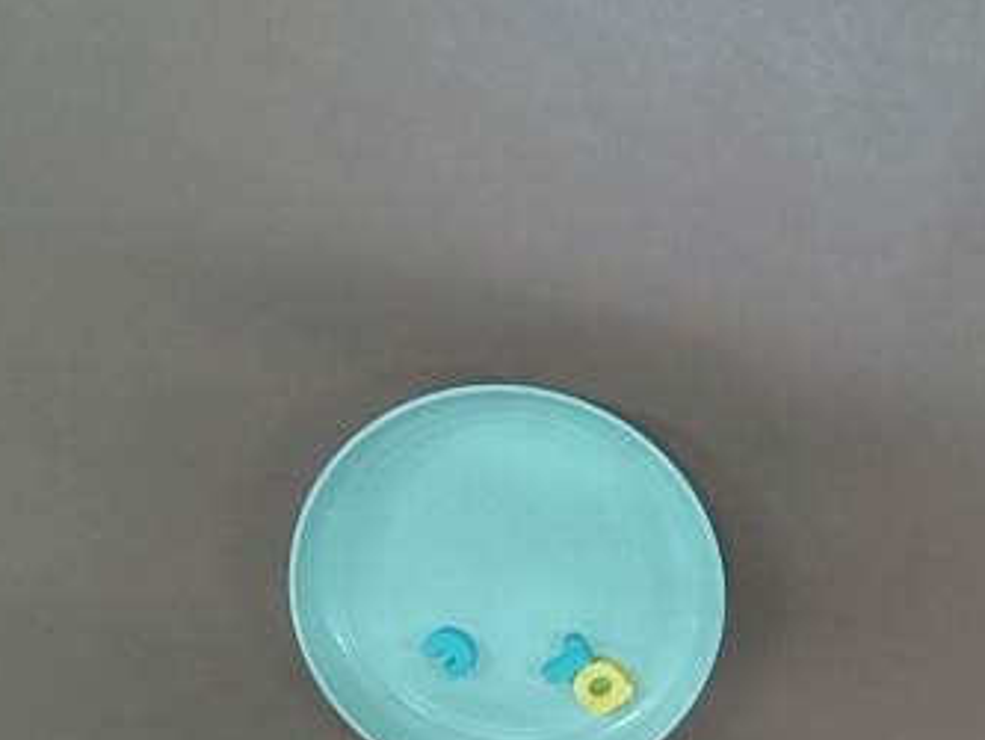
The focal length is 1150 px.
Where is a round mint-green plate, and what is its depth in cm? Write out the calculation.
Position in the image: (507, 513)
Edge pixels: (291, 589), (723, 589)
Span in pixels = 723 - 291 = 432 px
Actual span ~ 19.7 cm
Depth = focal length * actual span / span in pixels = 1150 * 19.7 / 432 = 52.4 cm
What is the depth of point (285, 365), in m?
0.519
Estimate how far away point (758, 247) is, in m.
0.497
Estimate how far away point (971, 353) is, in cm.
50.7
